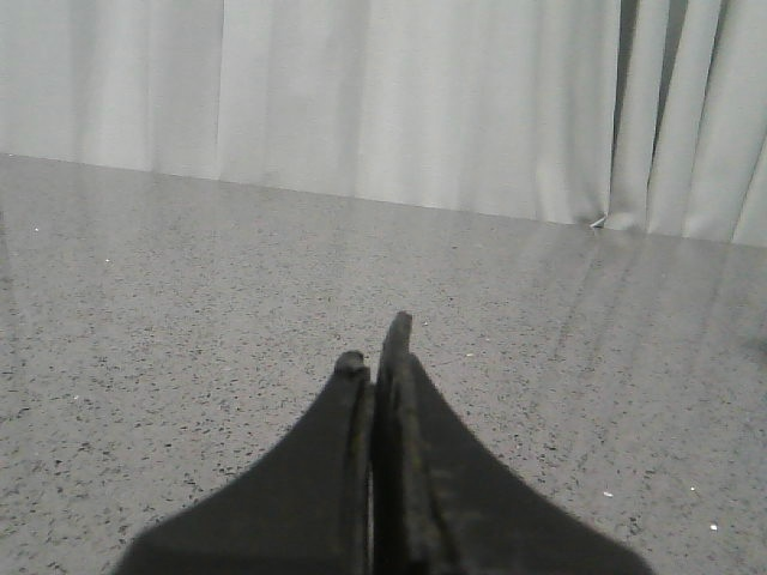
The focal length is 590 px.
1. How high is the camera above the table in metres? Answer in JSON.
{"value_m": 0.168}
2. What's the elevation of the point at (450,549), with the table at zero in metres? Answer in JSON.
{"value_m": 0.123}
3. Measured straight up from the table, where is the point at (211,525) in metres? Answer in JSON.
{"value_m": 0.122}
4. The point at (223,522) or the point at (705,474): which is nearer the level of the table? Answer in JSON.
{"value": "point at (705,474)"}
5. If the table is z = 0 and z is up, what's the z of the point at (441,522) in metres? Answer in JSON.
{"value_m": 0.123}
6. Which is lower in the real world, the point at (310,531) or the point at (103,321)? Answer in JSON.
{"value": "point at (103,321)"}
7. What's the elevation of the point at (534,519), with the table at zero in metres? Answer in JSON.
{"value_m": 0.124}
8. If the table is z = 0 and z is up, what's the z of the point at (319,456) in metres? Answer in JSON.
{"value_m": 0.119}
